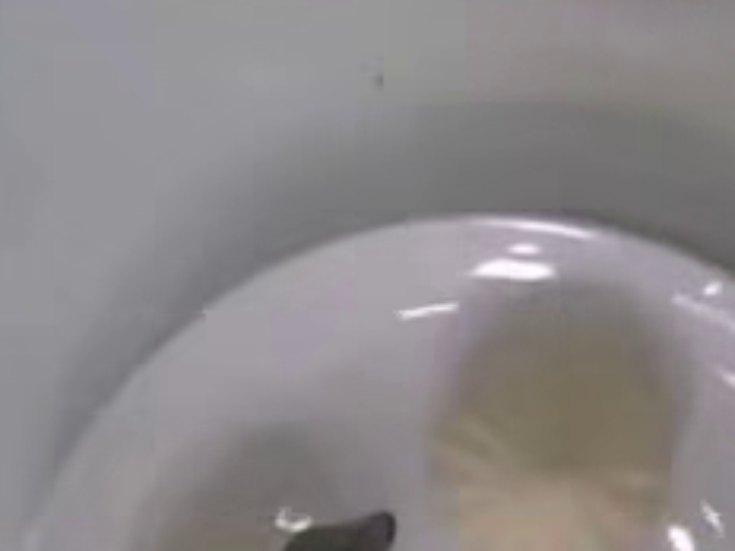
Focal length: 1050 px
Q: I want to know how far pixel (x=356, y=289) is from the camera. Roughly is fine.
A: roughly 14 in
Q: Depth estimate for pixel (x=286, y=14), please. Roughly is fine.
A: roughly 15 in
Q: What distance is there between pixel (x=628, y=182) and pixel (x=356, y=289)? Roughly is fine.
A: roughly 4 in
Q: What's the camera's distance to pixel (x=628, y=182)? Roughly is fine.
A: roughly 14 in
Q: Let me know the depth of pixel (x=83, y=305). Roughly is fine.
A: roughly 15 in
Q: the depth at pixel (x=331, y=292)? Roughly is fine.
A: roughly 14 in
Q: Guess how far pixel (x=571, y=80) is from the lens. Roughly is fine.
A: roughly 15 in
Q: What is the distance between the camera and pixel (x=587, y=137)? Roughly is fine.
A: roughly 14 in
